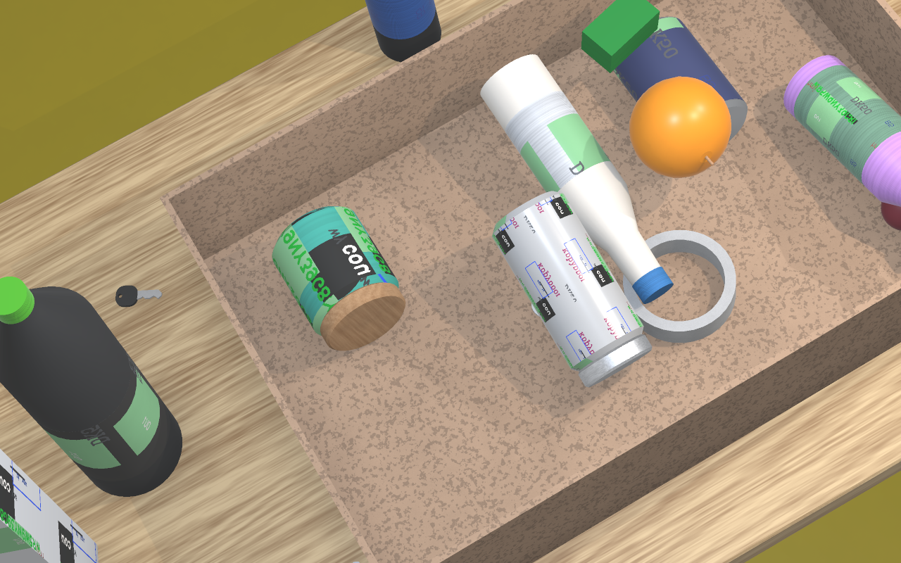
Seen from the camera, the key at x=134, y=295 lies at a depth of 1.65 meters.
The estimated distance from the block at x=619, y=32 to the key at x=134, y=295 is 0.49 meters.
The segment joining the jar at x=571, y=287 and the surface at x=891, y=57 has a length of 0.35 meters.
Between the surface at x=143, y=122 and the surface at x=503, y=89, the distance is 1.07 meters.
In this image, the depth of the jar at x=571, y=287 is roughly 1.50 meters.
